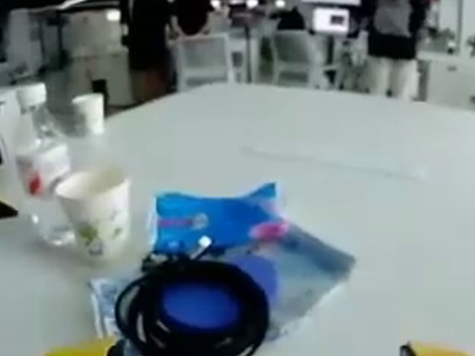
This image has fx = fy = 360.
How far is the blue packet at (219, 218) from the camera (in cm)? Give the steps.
True span ~ 12.7 cm
Endpoints: (154, 225), (279, 213)
Apparent span = sqrt((279 - 154)**2 + (225 - 213)**2) = 126 px
Distance from the camera = focal length * true span / apparent span = 360 * 12.7 / 126 = 36.3 cm
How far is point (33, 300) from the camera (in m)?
0.28
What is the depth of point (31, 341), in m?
0.23
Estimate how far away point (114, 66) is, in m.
3.95
